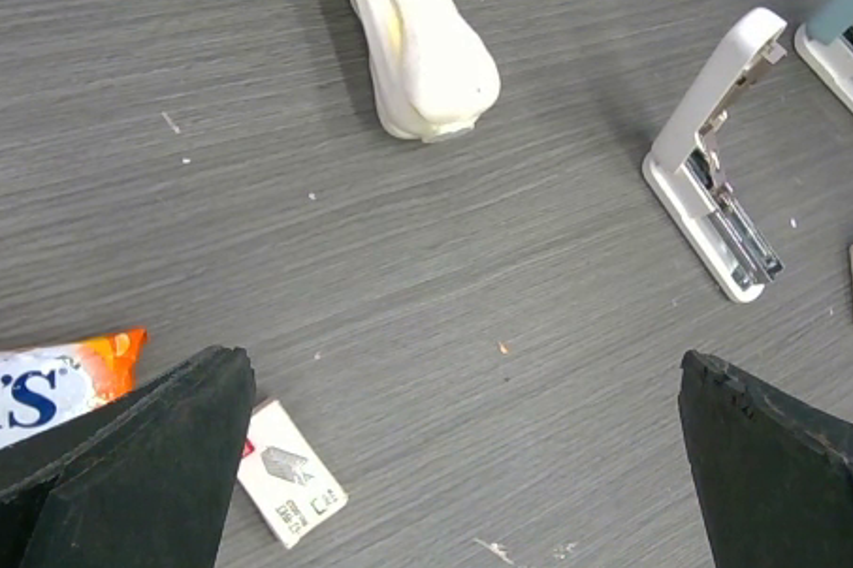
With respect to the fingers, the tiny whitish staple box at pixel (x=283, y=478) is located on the left.
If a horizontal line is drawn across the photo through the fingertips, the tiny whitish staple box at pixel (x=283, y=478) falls below it.
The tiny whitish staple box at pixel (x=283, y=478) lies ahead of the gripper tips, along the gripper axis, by 0.05 meters.
